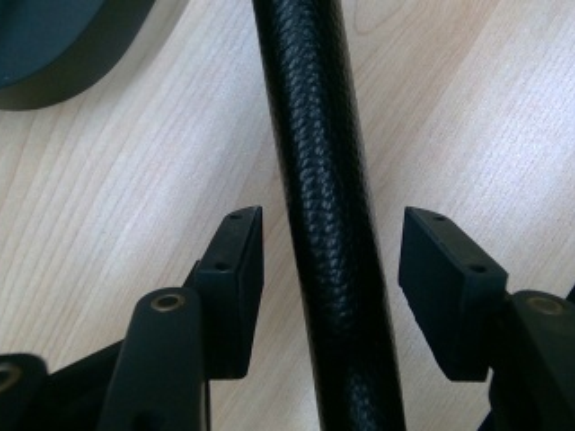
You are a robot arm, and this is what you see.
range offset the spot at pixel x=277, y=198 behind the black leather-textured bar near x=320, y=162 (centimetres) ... 10
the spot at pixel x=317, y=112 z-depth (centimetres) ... 9
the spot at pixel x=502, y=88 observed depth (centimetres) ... 17
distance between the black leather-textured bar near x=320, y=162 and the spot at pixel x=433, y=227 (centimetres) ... 3
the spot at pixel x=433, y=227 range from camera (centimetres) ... 9
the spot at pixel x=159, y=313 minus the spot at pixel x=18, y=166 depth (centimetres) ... -13
